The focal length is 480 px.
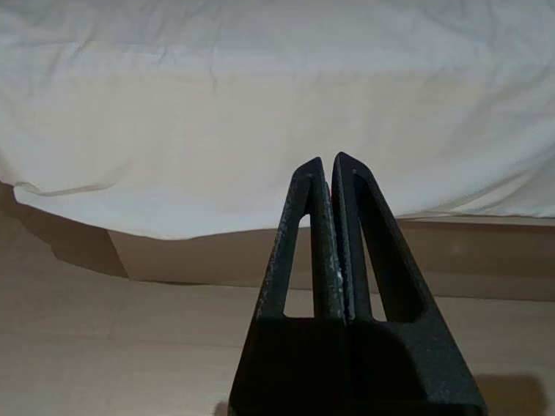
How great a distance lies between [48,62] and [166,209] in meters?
0.23

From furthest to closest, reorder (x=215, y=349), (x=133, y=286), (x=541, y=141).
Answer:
(x=133, y=286) → (x=215, y=349) → (x=541, y=141)

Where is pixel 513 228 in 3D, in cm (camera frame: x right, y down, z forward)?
(38.0, 3.3, 76.4)

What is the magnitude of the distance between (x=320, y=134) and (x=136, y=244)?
0.48 meters

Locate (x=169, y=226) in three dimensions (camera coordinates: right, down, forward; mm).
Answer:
(-151, 26, 676)

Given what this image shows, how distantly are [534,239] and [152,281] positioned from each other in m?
0.72

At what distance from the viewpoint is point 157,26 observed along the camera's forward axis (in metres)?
0.56

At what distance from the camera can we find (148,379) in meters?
0.85

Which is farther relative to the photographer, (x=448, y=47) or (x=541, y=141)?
(x=541, y=141)

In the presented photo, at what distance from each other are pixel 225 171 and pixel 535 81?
0.38m

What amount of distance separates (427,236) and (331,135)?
1.055 ft

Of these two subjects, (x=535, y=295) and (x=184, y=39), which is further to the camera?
(x=535, y=295)

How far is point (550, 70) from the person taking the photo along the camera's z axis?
0.51 metres

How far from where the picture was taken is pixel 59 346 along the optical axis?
35.79 inches

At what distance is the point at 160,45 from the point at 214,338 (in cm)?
55.2

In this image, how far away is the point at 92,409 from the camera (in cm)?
82.6

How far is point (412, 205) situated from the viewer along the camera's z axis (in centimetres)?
62.5

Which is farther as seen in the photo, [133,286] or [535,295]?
[133,286]

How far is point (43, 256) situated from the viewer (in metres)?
1.05

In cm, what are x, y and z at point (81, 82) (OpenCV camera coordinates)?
(-23.5, -15.1, 57.3)

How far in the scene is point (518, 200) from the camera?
614 millimetres

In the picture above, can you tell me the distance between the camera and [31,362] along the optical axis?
2.921 ft

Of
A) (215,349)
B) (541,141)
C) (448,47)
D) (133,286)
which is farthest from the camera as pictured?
(133,286)
